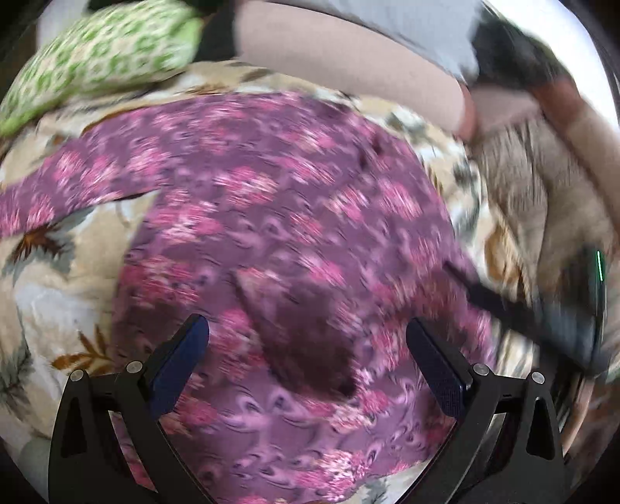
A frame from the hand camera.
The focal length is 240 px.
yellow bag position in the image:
not visible
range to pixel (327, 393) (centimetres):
17.5
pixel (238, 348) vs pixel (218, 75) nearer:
pixel (238, 348)
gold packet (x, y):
not found
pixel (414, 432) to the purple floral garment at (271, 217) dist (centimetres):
27.8
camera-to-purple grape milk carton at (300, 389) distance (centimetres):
not in this picture
